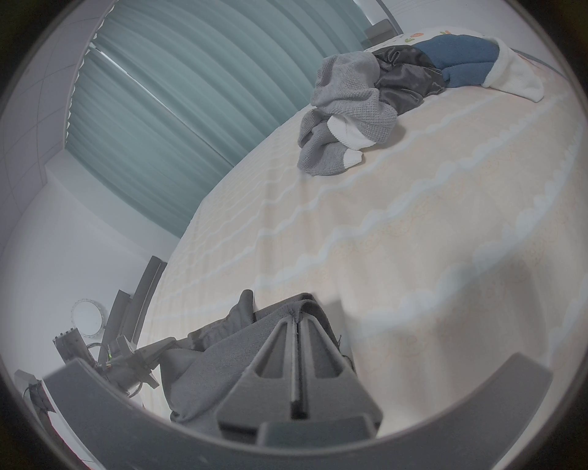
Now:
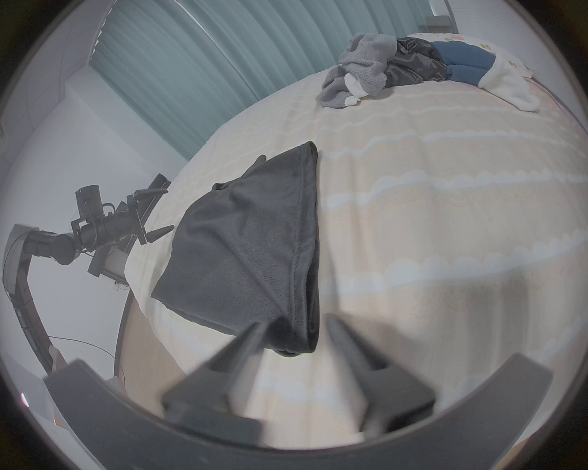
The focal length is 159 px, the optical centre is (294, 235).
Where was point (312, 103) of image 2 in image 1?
[294, 171]
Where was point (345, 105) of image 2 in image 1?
[346, 166]
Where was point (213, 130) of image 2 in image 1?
[197, 204]
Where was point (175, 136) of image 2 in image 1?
[162, 215]
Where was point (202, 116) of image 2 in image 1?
[183, 192]
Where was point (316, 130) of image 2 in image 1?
[320, 234]
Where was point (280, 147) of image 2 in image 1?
[268, 267]
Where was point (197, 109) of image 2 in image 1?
[176, 186]
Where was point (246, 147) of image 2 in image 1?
[226, 248]
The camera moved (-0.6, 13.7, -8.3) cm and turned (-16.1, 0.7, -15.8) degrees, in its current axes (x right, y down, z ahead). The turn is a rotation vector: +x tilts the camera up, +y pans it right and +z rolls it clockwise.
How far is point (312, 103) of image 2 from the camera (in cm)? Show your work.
In image 1: (294, 171)
Lens distortion: too large to triangulate
Estimated depth ≈ 33.2 cm
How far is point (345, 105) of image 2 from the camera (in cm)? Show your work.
In image 1: (346, 166)
Lens distortion: too large to triangulate
Estimated depth ≈ 24.6 cm
